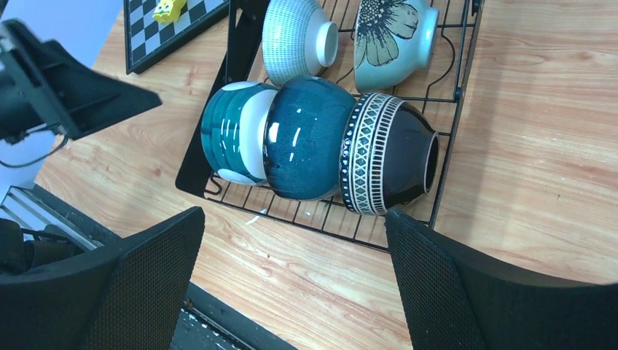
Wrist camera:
**Test item: indicate whether the dark blue bowl at (312, 106) is located left or right of the gripper.
A: left
B: right**
B

**how far is the black patterned bowl at (391, 141) off the gripper centerline, left or right?
A: 0.069 meters to the right
B: 0.069 meters to the left**
A

**In the direction the gripper is pointing, how far off is the black patterned bowl at (391, 141)?
A: 0.088 meters
B: 0.162 meters**
A

**In gripper-forward terms, how far away is the dark blue bowl at (312, 106) from the tips?
A: 0.125 meters
B: 0.061 meters**
A

